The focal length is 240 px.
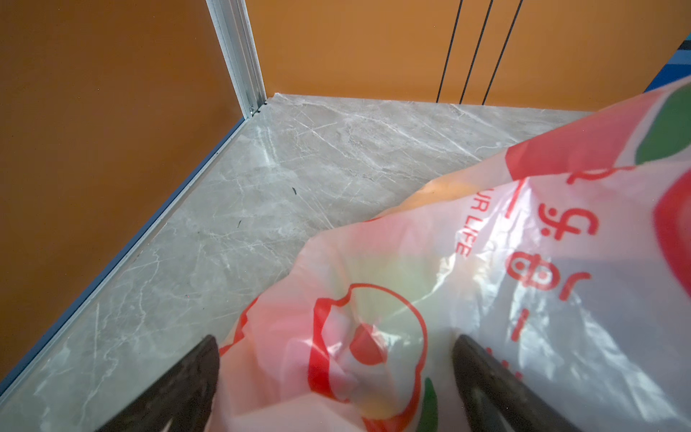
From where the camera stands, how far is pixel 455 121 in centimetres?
36.6

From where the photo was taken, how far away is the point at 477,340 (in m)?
0.089

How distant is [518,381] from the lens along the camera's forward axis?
0.067 metres

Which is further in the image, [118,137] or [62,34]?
[118,137]

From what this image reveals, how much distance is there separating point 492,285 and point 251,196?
0.777ft

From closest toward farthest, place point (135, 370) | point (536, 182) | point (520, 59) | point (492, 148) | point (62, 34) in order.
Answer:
point (536, 182) < point (135, 370) < point (62, 34) < point (492, 148) < point (520, 59)

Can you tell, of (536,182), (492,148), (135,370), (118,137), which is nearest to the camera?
(536,182)

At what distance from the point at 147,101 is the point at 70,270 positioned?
0.581ft

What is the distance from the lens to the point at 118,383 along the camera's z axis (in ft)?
0.512

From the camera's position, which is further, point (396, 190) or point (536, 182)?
point (396, 190)

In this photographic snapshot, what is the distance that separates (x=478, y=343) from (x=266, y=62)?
18.95 inches

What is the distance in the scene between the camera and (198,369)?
78 millimetres

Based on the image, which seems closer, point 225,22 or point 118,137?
point 118,137

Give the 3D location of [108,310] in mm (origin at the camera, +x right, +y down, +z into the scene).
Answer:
(-180, 71, 188)

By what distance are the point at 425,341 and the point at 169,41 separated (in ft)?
1.272

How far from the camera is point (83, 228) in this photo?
227mm

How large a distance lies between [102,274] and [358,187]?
0.275 m

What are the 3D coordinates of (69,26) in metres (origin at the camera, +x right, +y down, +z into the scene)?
(-0.224, -0.145, 0.200)

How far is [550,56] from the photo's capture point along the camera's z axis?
1.132 feet

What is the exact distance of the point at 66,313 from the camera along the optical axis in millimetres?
217

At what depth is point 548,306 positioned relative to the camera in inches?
3.24

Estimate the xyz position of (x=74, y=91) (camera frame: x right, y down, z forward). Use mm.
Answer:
(-229, -98, 208)

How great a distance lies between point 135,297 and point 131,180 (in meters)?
0.136
